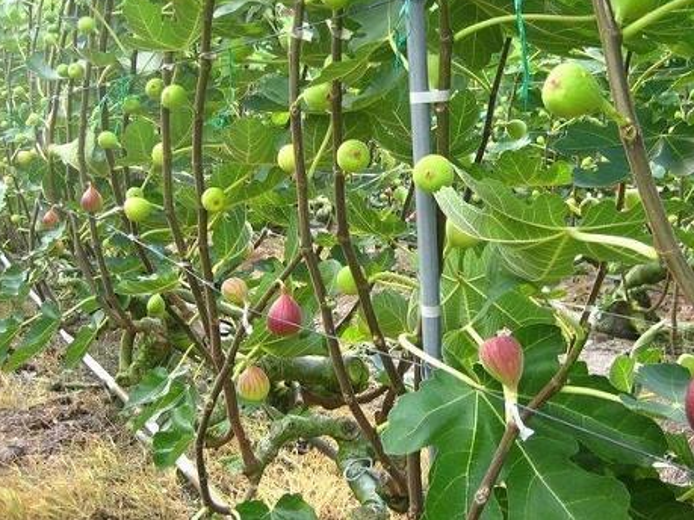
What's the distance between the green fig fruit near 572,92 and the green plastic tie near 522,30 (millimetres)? Just about 153 mm.
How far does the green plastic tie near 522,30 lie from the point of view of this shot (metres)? Maybe 0.976 m.
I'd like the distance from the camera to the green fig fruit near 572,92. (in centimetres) The green fig fruit near 572,92 sits about 83.7 cm away.
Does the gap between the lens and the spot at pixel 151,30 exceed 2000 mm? No
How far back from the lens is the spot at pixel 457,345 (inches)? Roughly 44.2 in.
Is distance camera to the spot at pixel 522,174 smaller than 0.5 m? No
